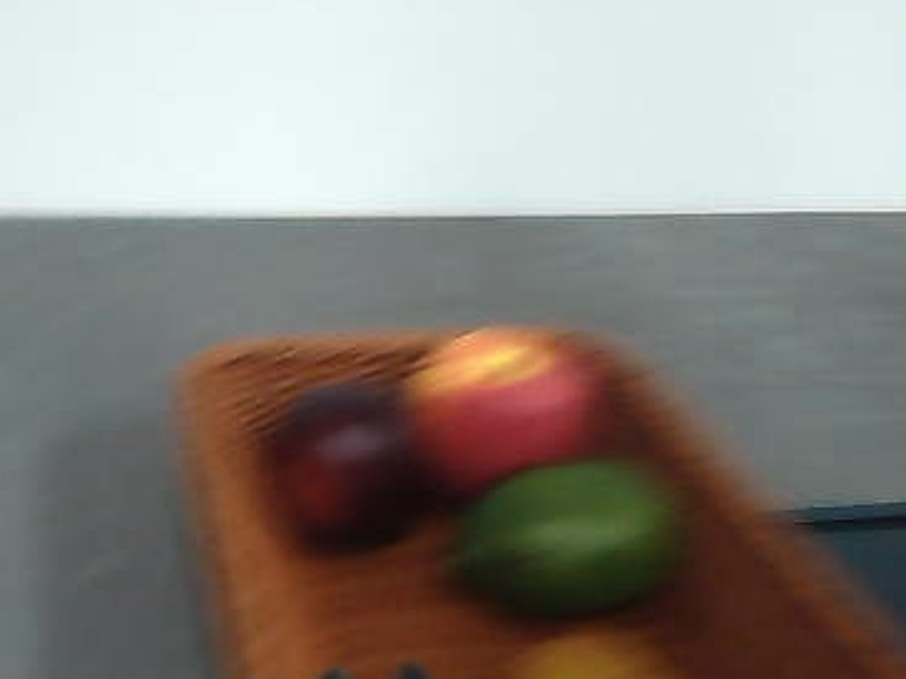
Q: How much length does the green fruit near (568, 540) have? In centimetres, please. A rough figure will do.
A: 8
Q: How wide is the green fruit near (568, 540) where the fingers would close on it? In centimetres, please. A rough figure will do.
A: 5
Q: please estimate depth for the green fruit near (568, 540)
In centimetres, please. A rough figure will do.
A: 39
